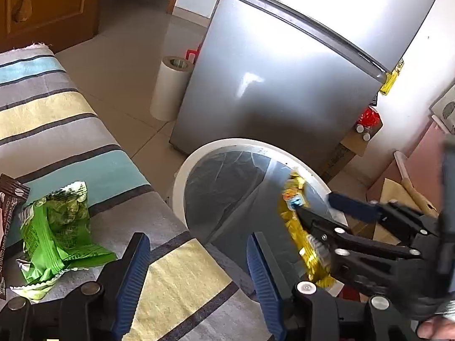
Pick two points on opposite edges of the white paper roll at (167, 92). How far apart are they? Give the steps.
Physical size ≈ 28.0 cm
Endpoints: (158, 120), (180, 56)
Size in pixels = √((180 - 158)² + (120 - 56)²) = 68 px
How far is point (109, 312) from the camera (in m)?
0.07
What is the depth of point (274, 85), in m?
0.64
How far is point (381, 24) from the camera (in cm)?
41.9
